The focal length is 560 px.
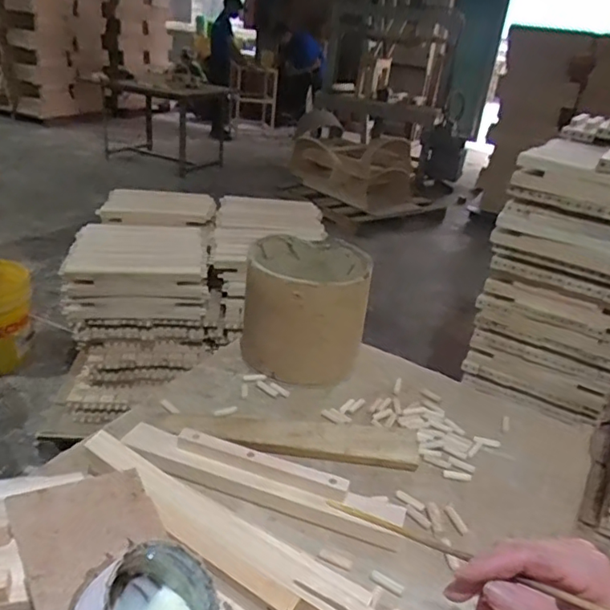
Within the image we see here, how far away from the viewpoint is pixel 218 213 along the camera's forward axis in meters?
2.316

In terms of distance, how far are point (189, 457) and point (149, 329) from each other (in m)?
1.099

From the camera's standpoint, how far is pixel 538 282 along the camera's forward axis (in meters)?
1.574

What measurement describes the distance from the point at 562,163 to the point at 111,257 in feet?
4.300

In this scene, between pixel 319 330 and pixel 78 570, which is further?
pixel 319 330

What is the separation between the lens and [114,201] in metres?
2.275

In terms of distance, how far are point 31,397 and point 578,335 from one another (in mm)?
1973

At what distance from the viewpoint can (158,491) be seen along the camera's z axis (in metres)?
0.592

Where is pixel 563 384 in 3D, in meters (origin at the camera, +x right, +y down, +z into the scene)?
(0.764, 0.234, 1.661)

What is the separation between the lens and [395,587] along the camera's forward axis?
62.2cm

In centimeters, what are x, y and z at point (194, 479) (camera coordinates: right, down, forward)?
(-14.1, 22.3, 71.8)

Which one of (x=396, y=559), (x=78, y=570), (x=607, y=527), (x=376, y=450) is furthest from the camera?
(x=607, y=527)

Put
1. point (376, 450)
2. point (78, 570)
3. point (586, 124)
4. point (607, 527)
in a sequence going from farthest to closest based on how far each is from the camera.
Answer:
point (586, 124) > point (607, 527) > point (376, 450) > point (78, 570)

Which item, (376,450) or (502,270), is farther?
(502,270)

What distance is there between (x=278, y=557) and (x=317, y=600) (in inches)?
2.21

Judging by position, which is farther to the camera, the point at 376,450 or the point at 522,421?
the point at 522,421

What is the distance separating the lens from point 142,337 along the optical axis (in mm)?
1779

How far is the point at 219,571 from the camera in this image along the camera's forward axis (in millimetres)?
538

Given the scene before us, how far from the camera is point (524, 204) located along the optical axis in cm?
151.5

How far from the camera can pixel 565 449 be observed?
90.4 centimetres

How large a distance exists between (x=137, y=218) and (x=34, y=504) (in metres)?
1.854

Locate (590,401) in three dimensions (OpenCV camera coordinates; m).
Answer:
(0.841, 0.285, 1.655)

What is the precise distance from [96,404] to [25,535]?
155.2 centimetres
